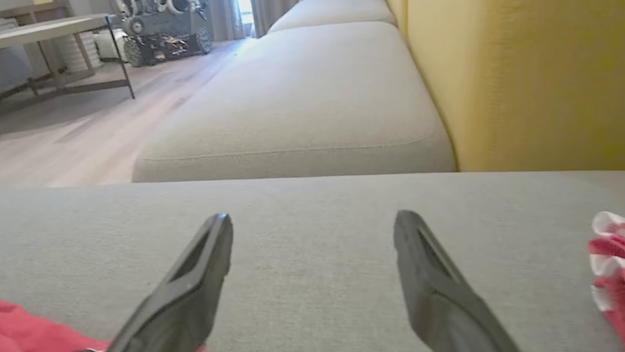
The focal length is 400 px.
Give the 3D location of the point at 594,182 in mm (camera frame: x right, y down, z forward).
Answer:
(299, 7, 426)

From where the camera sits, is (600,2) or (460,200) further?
(600,2)

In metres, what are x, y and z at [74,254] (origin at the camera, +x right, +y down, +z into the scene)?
(-0.229, 0.075, 0.380)

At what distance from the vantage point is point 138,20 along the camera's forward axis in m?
3.282

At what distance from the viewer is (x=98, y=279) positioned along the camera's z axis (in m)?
0.340

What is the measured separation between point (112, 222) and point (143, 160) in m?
0.301

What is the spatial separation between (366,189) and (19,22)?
3.130 meters

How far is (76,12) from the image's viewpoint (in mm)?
3364

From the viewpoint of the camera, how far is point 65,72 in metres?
3.036

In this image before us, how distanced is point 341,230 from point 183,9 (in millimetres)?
3479

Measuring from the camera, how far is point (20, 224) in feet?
1.494

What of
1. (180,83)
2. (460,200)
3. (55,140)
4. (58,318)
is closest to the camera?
(58,318)

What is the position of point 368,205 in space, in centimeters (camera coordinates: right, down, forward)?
(5.6, 3.0, 40.2)

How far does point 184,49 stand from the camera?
3348 mm

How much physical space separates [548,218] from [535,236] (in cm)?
3.4

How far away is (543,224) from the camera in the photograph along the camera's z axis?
34.8 cm

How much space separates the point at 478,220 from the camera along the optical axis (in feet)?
1.180

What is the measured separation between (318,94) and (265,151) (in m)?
0.205

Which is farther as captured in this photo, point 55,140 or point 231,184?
point 55,140

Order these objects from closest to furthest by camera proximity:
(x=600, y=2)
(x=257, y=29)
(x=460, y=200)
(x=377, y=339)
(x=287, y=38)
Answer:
(x=377, y=339) < (x=460, y=200) < (x=600, y=2) < (x=287, y=38) < (x=257, y=29)

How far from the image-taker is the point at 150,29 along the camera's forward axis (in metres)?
3.305

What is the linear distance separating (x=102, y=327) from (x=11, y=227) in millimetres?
258

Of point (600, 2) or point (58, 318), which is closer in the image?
point (58, 318)
